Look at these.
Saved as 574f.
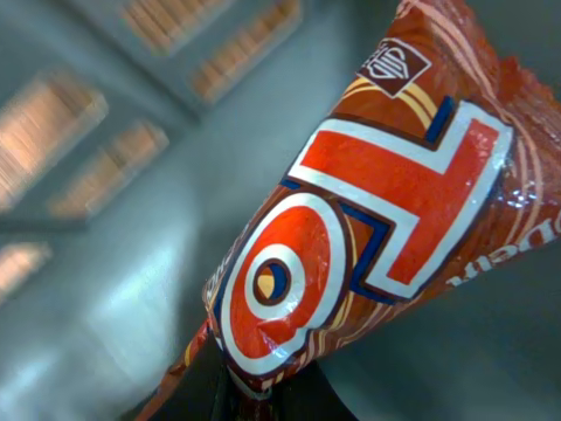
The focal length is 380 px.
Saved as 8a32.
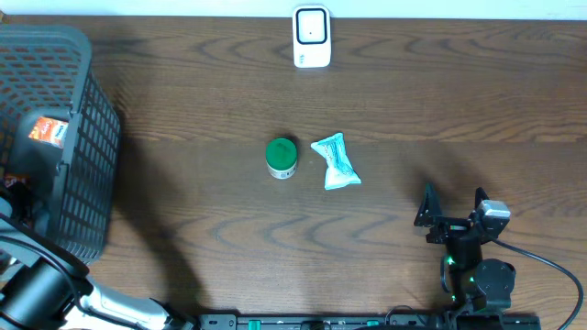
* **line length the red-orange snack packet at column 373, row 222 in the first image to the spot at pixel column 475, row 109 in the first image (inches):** 1
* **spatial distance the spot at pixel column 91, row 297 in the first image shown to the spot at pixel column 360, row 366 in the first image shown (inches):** 3
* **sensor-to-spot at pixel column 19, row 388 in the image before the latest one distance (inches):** 4
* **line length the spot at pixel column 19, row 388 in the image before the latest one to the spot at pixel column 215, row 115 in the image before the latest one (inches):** 4
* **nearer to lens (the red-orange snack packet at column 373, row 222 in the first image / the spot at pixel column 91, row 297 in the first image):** red-orange snack packet at column 373, row 222 in the first image
